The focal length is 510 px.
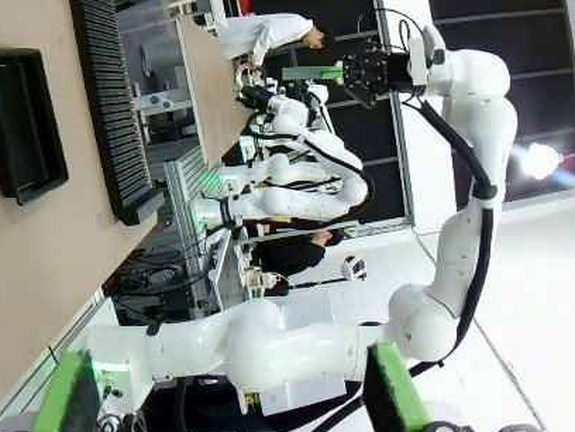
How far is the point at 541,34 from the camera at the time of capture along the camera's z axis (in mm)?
4876

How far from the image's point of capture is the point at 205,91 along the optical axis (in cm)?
193.4

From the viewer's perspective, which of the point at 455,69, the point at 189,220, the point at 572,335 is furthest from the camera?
the point at 572,335

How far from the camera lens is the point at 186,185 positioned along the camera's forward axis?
1889 mm

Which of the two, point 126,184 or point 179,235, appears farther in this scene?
point 179,235

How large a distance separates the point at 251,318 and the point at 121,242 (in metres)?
0.301

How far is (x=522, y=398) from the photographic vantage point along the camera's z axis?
3.028 m

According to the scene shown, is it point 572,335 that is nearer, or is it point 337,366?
point 337,366

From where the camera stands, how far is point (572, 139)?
5.189 m

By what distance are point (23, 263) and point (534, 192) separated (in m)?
5.720

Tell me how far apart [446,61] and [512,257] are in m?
4.250

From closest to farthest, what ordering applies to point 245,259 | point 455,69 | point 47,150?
point 47,150 → point 455,69 → point 245,259

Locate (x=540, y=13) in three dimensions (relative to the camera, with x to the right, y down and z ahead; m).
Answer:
(2.807, -2.133, 4.810)

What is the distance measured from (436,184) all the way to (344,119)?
3.969ft

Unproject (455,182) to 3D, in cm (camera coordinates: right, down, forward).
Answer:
(182.5, -34.4, 532.9)

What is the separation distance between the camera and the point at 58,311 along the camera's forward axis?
2.278ft

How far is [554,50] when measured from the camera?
16.117 ft

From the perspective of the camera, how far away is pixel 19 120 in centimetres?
61.2

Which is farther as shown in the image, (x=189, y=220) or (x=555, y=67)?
(x=555, y=67)

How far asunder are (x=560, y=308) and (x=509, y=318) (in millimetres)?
445

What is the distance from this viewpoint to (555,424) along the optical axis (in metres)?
2.759

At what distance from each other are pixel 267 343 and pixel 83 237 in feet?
1.247

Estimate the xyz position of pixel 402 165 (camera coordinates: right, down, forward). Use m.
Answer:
(1.223, -0.520, 5.319)
